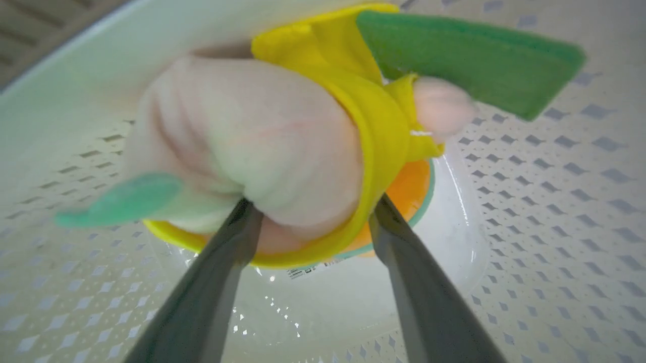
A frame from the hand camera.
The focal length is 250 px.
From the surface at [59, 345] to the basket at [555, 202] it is 27 cm.
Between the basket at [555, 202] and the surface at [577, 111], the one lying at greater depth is the basket at [555, 202].
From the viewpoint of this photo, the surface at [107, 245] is 17 cm away.
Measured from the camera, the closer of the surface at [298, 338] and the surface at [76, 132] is the surface at [76, 132].
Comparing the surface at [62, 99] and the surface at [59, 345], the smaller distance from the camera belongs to the surface at [62, 99].
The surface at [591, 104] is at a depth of 8 cm.
